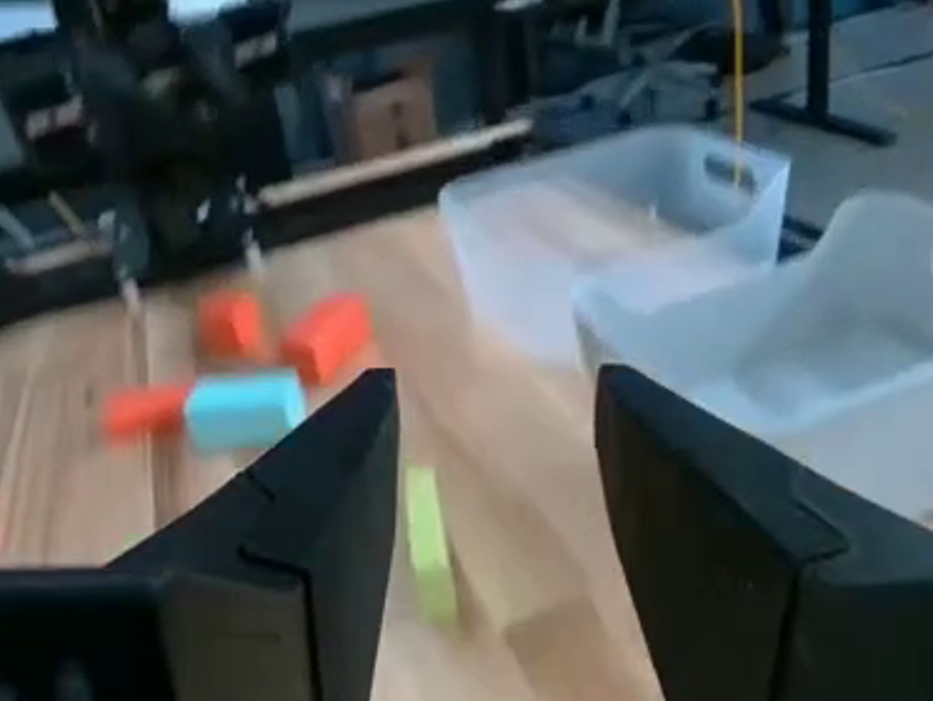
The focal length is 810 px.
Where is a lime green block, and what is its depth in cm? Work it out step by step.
Location: (423, 509)
Opposite edges: (413, 466), (442, 622)
Size in pixels = sqrt((442 - 413)**2 + (622 - 466)**2) = 159 px
True size ~ 6.8 cm
Depth = focal length * true size / size in pixels = 810 * 6.8 / 159 = 34.6 cm
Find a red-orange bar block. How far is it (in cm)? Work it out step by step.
Location: (228, 309)
Opposite edges: (198, 326), (263, 326)
Size in pixels = 263 - 198 = 65 px
True size ~ 4.6 cm
Depth = focal length * true size / size in pixels = 810 * 4.6 / 65 = 57.3 cm
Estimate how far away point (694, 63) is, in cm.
411.6
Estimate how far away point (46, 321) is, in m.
0.69
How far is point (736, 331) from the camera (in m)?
0.44
